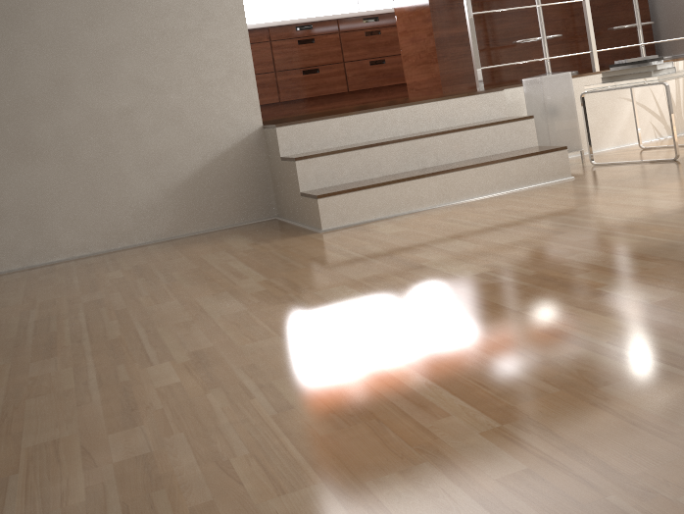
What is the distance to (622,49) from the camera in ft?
20.4

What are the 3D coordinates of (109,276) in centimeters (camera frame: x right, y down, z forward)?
(-87, 6, 333)

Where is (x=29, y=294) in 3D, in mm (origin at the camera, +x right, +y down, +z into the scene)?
(-1112, 124, 3221)

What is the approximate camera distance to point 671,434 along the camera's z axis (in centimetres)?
120

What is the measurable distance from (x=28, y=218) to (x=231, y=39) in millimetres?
1204

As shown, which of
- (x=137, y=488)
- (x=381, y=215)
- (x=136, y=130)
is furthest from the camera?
(x=136, y=130)

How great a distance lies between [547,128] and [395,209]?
1.16 m

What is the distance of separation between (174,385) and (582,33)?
5114 mm

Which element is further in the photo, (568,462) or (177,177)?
(177,177)

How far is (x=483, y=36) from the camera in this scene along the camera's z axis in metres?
5.84

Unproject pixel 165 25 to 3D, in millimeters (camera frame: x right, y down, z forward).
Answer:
(-829, -1069, 3943)

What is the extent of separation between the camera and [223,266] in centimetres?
312

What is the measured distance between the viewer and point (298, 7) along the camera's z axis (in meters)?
7.57

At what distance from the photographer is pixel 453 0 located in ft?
18.8

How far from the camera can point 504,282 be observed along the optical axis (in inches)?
86.3

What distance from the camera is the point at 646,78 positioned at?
12.7ft

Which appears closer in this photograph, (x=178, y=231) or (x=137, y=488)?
(x=137, y=488)

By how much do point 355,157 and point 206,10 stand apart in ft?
3.39

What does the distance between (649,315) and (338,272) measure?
3.74 ft

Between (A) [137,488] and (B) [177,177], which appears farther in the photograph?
(B) [177,177]

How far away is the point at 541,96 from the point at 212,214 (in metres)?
1.74

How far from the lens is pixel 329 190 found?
359 cm

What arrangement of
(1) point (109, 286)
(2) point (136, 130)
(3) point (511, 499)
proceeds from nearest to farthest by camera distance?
(3) point (511, 499) → (1) point (109, 286) → (2) point (136, 130)
